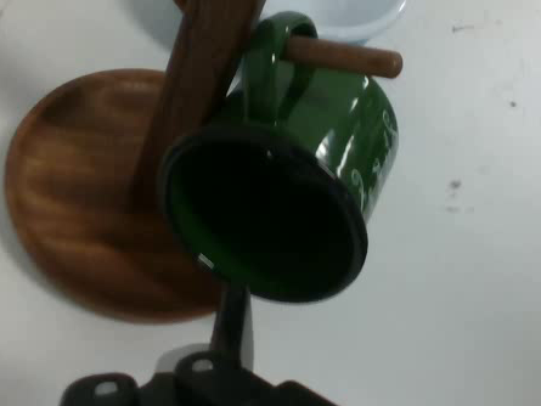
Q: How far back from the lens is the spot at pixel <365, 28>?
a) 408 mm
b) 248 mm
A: a
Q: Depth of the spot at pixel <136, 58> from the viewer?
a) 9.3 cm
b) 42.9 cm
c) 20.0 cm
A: b
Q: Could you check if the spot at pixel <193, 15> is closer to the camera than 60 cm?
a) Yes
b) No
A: a
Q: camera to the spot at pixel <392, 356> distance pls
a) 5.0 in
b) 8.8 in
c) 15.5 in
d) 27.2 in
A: c
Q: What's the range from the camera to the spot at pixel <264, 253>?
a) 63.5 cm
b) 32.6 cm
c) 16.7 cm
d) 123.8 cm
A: b
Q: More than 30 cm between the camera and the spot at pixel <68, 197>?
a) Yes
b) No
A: a
